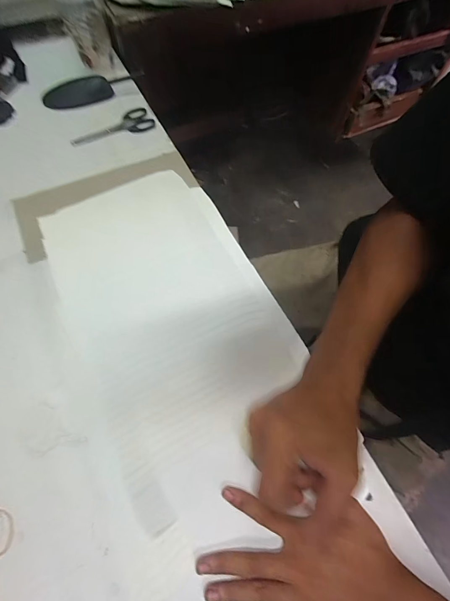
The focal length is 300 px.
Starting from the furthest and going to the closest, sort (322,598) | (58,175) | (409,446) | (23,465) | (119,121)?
1. (119,121)
2. (58,175)
3. (409,446)
4. (23,465)
5. (322,598)

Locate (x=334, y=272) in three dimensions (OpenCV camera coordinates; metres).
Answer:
(0.172, -0.044, 0.468)

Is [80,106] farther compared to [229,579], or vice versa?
[80,106]

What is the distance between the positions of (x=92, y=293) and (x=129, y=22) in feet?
1.904

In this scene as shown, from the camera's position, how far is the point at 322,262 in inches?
18.81

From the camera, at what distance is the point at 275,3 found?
68.7 cm

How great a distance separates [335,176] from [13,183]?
56.12 inches

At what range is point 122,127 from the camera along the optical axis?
56.4 centimetres

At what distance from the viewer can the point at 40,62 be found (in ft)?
2.162

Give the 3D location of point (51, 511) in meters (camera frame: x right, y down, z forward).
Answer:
(-0.177, 0.214, 0.304)

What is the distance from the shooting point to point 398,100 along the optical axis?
3.843 feet

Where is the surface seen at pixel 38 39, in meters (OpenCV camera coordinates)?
(-0.424, -0.592, 0.679)

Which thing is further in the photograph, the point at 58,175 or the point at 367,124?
the point at 367,124

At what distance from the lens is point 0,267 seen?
42.4 centimetres

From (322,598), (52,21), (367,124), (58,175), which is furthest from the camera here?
(367,124)

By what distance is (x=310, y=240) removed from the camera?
137.7 centimetres

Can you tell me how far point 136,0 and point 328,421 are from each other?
2.610 feet

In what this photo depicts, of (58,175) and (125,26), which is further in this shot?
(125,26)

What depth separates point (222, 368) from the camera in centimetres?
35.3

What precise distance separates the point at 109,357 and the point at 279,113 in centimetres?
129.4

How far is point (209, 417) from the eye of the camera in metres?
0.333

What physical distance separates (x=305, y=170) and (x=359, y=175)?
25.5 cm

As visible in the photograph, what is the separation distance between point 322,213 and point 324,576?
1346 mm
